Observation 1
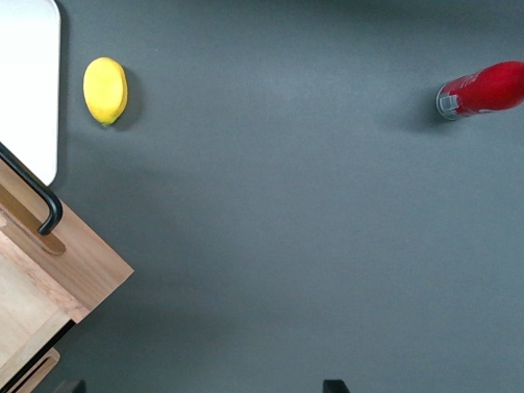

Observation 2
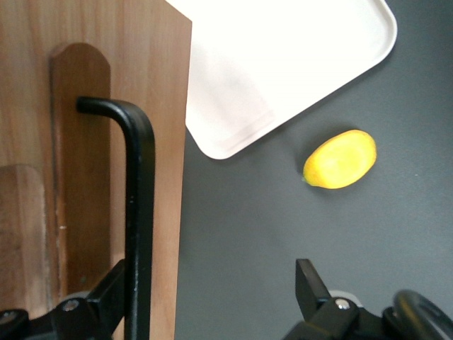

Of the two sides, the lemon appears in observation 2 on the right.
